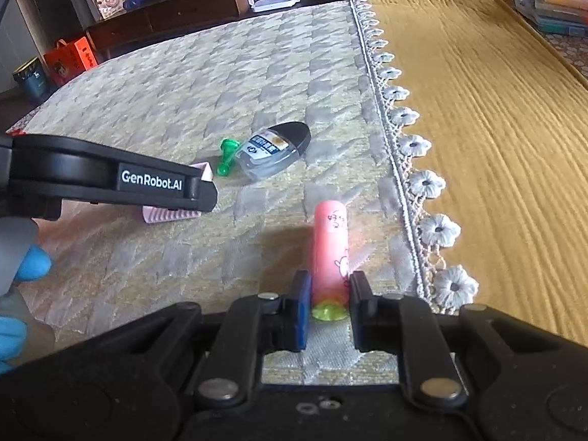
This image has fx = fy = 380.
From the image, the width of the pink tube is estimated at 1.5 cm.
